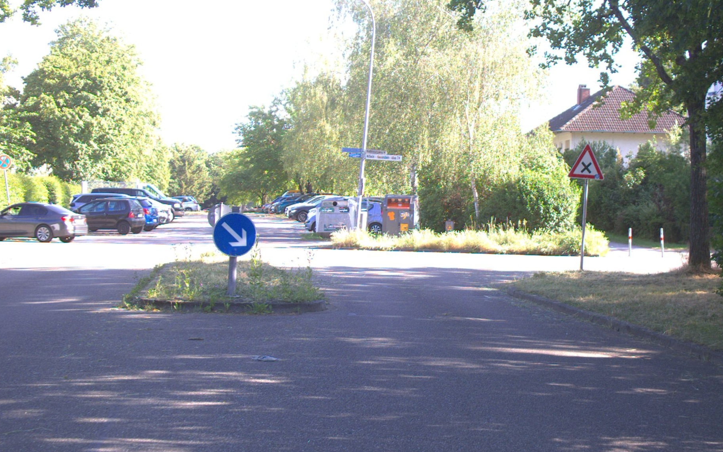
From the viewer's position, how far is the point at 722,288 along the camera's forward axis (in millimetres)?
22366

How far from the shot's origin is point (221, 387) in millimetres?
10898

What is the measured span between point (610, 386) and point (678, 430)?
86.8 inches

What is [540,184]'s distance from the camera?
50444 mm

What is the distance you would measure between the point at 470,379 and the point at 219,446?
3.98 m

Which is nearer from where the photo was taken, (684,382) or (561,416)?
(561,416)

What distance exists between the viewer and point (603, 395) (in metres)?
11.2

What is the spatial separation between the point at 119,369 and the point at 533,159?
43205 mm

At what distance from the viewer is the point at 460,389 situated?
36.6 ft

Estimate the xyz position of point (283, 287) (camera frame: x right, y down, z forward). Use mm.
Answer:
(-1188, 924, 20585)

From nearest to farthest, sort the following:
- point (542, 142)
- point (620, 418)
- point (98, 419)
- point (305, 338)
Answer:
1. point (98, 419)
2. point (620, 418)
3. point (305, 338)
4. point (542, 142)

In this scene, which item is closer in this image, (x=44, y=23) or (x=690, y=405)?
(x=690, y=405)

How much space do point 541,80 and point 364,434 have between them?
44.0m

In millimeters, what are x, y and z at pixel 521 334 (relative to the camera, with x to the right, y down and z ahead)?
(1924, 1296, 16304)

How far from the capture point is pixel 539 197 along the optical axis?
50412 mm

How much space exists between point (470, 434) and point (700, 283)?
15.9 m

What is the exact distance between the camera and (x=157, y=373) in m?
11.7

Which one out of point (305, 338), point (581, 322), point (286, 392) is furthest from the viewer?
point (581, 322)

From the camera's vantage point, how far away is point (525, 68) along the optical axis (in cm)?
5058

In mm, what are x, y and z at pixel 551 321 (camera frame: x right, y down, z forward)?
(2580, 1288, 18407)

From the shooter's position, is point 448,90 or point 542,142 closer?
point 448,90

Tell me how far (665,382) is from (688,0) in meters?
3.75

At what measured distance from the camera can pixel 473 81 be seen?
50373mm
